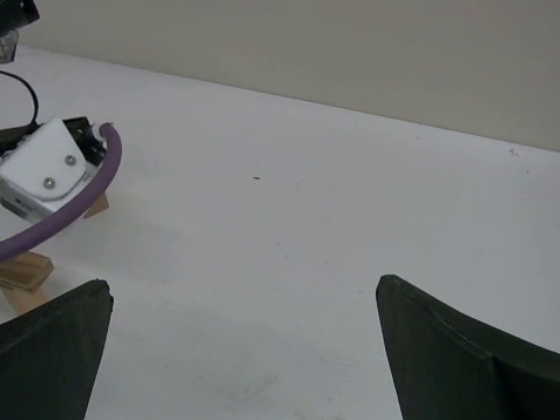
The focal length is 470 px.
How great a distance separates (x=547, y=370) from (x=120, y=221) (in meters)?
0.496

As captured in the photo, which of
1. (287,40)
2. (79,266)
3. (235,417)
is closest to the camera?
(235,417)

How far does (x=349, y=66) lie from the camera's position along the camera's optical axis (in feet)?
2.116

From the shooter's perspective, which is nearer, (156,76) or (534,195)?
(534,195)

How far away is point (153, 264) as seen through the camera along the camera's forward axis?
477 millimetres

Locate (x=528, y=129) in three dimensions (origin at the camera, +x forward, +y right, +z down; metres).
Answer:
(0.643, 0.337, -0.109)

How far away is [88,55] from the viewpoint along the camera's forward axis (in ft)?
2.460

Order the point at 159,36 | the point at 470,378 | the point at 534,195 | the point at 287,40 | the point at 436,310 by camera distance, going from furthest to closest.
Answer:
the point at 159,36 → the point at 287,40 → the point at 534,195 → the point at 436,310 → the point at 470,378

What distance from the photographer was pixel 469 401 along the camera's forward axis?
0.085 m

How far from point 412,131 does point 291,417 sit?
0.443 metres

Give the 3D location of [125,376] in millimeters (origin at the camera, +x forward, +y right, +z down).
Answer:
(392, -135, 145)

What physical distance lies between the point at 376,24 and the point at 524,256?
12.98 inches

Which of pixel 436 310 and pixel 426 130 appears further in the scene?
pixel 426 130

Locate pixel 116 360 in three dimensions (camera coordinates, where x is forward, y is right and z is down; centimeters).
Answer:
(40.1, -14.5, 13.4)

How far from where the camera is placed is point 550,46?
0.560 metres

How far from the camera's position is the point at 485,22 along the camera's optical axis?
55.9 centimetres

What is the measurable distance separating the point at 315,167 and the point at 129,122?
0.873 feet

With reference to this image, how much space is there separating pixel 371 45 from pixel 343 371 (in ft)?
1.366

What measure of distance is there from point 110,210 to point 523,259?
1.529 ft

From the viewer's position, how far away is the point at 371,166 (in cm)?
61.2

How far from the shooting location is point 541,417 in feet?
0.206

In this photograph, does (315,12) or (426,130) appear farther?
(426,130)

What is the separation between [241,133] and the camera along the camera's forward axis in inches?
25.29
